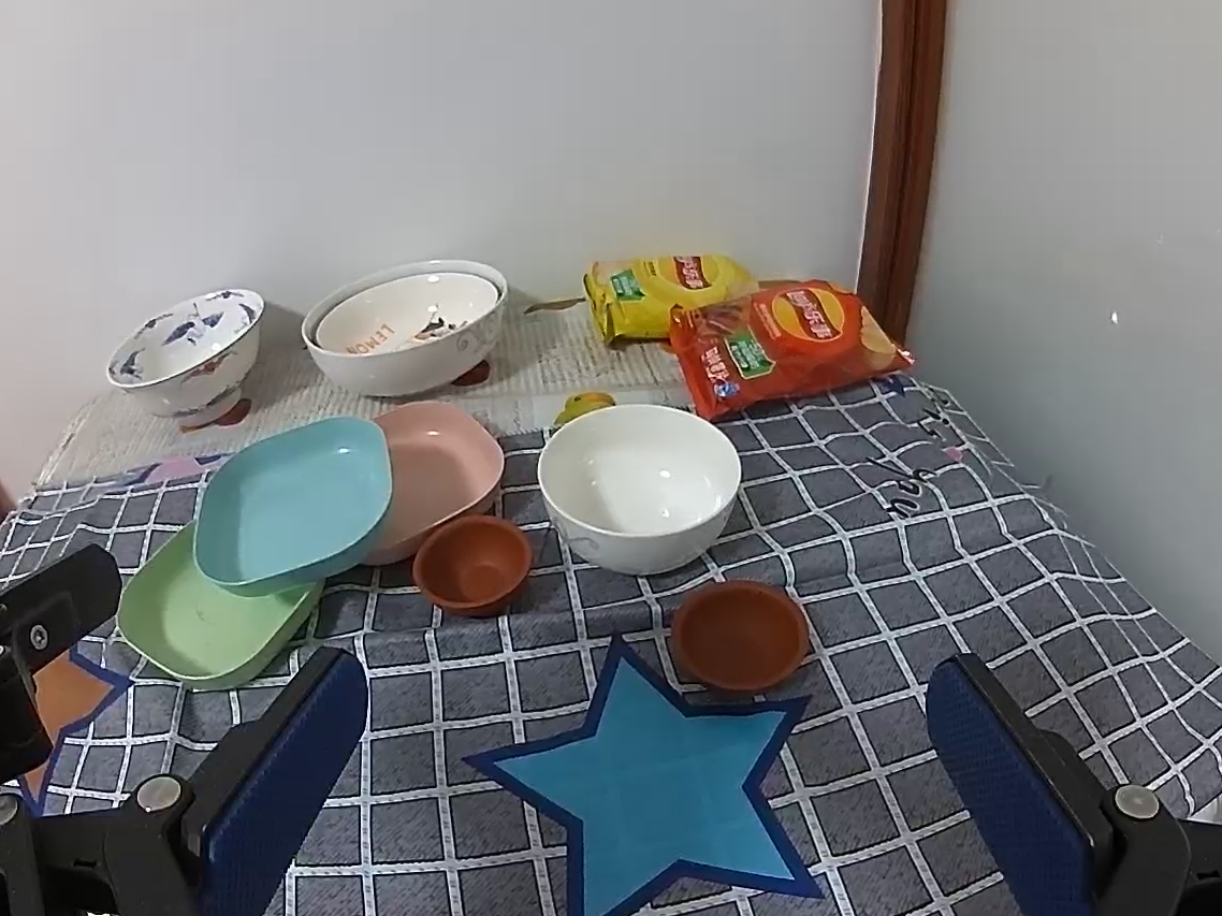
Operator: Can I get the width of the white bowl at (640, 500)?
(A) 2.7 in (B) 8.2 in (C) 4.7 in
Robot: C
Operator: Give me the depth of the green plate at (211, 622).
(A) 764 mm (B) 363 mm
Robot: B
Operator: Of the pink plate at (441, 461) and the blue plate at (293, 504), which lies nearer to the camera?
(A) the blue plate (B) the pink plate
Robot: A
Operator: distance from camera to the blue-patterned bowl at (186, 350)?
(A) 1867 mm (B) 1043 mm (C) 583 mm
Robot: C
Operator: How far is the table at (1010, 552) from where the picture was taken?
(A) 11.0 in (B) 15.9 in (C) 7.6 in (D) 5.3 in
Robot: B
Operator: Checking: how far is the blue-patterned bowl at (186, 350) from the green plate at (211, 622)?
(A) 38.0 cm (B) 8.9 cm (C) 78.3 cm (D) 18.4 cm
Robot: A
